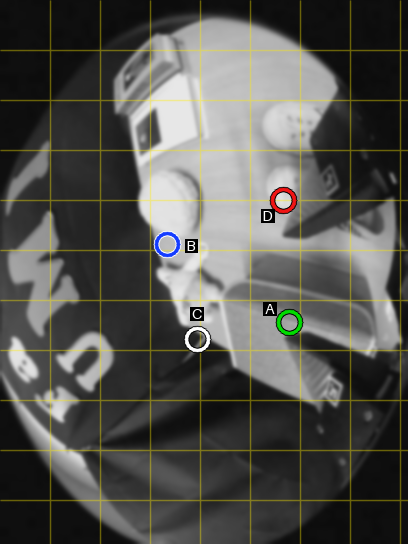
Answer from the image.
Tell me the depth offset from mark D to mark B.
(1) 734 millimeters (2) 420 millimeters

(2) 420 millimeters

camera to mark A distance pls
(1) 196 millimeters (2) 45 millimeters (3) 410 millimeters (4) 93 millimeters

(1) 196 millimeters

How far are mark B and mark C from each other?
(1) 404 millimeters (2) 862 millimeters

(2) 862 millimeters

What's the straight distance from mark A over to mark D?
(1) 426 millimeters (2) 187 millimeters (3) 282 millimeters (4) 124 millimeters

(2) 187 millimeters

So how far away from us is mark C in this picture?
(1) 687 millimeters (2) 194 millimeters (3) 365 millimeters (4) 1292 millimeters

(4) 1292 millimeters

